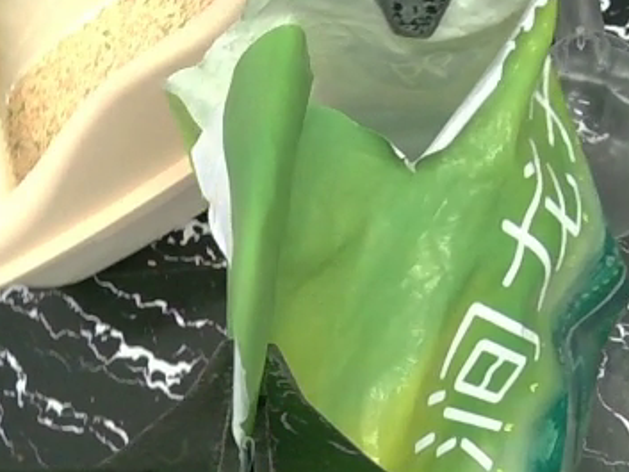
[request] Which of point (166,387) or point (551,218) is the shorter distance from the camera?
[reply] point (551,218)
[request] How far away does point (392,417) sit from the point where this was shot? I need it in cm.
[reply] 16.2
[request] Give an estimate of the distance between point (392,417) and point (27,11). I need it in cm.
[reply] 54.1
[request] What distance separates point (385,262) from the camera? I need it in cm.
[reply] 16.1
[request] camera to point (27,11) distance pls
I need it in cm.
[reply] 57.6
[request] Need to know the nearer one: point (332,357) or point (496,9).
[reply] point (332,357)
